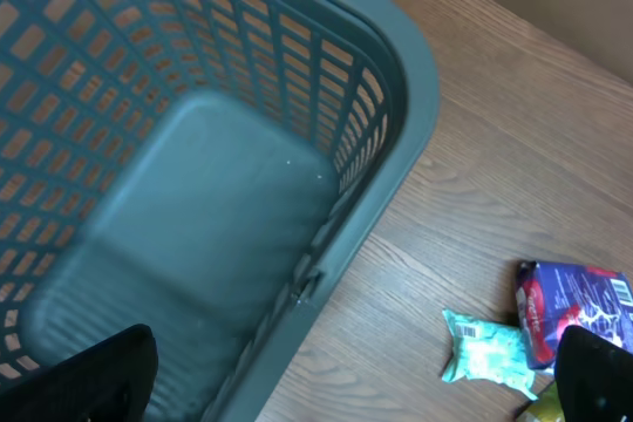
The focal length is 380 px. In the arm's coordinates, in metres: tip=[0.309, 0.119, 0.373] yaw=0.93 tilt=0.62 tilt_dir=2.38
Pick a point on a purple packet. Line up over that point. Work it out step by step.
Purple packet: at (567, 293)
Spot straight below the gripper: (330, 308)
Gap right in the picture ≈ 0.273 m
Gap up in the picture ≈ -0.003 m
Picture right, in the arm's axes = (cos(yaw), sin(yaw)) = (cos(0.93), sin(0.93)) = (0.598, 0.802)
Picture up, in the arm's axes = (-sin(yaw), cos(yaw)) = (-0.802, 0.598)
Move = gap right × picture right + gap up × picture up = 0.273 × (0.598, 0.802) + (-0.003) × (-0.802, 0.598) = (0.166, 0.217) m
Goal = tip + move = (0.309, 0.119) + (0.166, 0.217) = (0.475, 0.336) m
Length of the move = √(0.166² + 0.217²) = 0.273 m
Lined up already (within 0.02 m)? 0.273 ≥ 0.02, so no
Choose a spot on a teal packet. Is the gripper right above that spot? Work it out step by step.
Teal packet: at (490, 358)
Spot straight below the gripper: (330, 308)
Gap right in the picture ≈ 0.197 m
Gap up in the picture ≈ -0.079 m
Picture right, in the arm's axes = (cos(yaw), sin(yaw)) = (cos(0.93), sin(0.93)) = (0.598, 0.802)
Picture up, in the arm's axes = (-sin(yaw), cos(yaw)) = (-0.802, 0.598)
Move = gap right × picture right + gap up × picture up = 0.197 × (0.598, 0.802) + (-0.079) × (-0.802, 0.598) = (0.181, 0.111) m
Goal = tip + move = (0.309, 0.119) + (0.181, 0.111) = (0.490, 0.230) m
Length of the move = √(0.181² + 0.111²) = 0.212 m
Lined up (within 0.02 m)? 0.212 ≥ 0.02, so no
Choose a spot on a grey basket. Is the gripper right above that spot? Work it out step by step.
Grey basket: at (203, 129)
Spot straight below the gripper: (330, 308)
Gap right in the picture ≈ -0.153 m
Gap up in the picture ≈ 0.194 m
Picture right, in the arm's axes = (cos(yaw), sin(yaw)) = (cos(0.93), sin(0.93)) = (0.598, 0.802)
Picture up, in the arm's axes = (-sin(yaw), cos(yaw)) = (-0.802, 0.598)
Move = gap right × picture right + gap up × picture up = -0.153 × (0.598, 0.802) + 0.194 × (-0.802, 0.598) = (-0.247, -0.007) m
Goal = tip + move = (0.309, 0.119) + (-0.247, -0.007) = (0.062, 0.112) m
Length of the move = √((-0.247)² + (-0.007)²) = 0.247 m
Lined up (within 0.02 m)? 0.247 ≥ 0.02, so no
